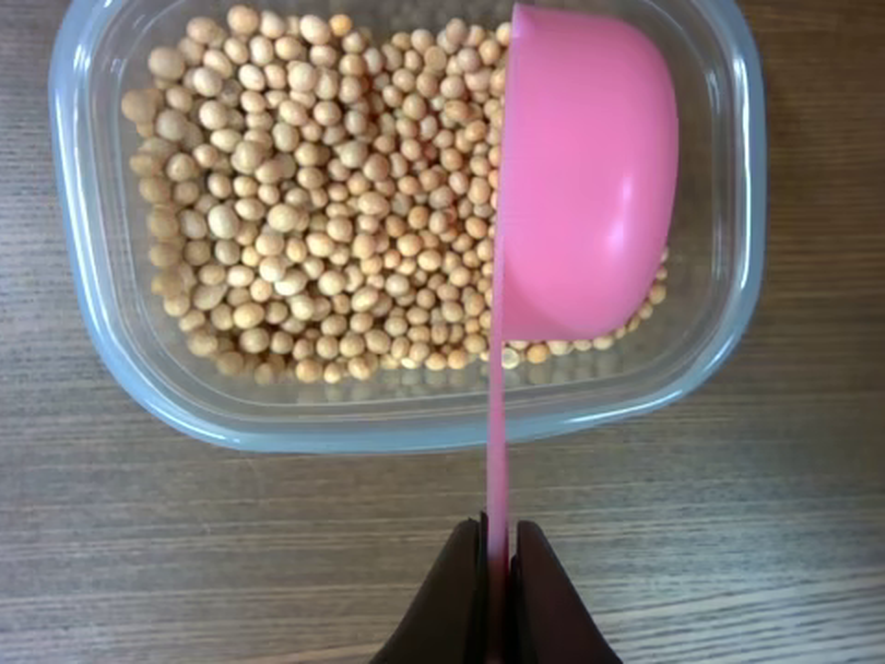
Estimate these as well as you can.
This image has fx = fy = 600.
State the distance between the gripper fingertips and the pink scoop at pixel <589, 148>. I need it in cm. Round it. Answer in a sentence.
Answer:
The gap from the gripper tips to the pink scoop at pixel <589, 148> is around 7 cm.
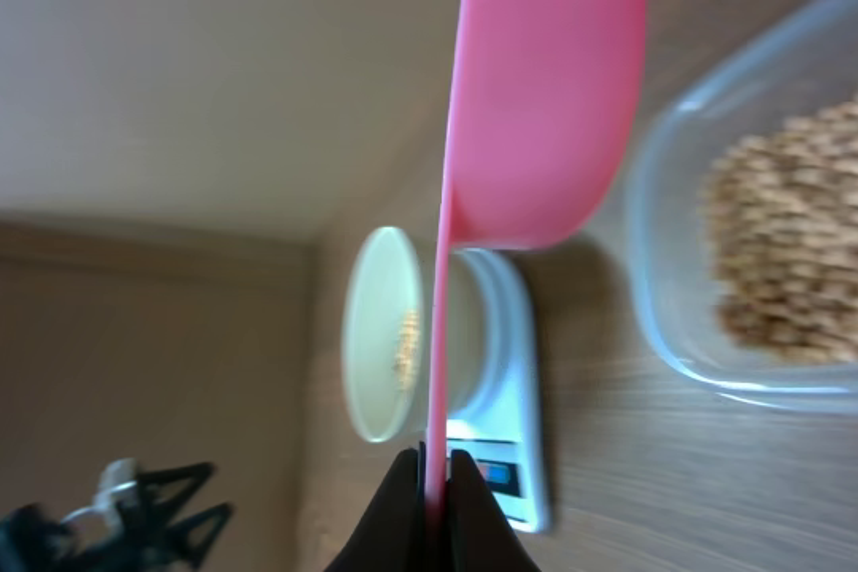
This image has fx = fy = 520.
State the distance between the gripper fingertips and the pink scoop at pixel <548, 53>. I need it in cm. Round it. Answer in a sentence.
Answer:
The gap from the gripper tips to the pink scoop at pixel <548, 53> is around 8 cm.
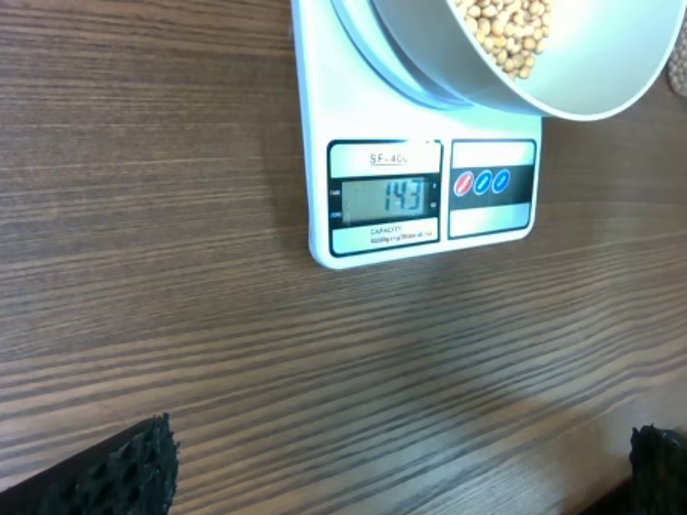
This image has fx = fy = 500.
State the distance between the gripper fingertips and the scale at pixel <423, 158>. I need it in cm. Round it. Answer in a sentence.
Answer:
The gap from the gripper tips to the scale at pixel <423, 158> is around 19 cm.
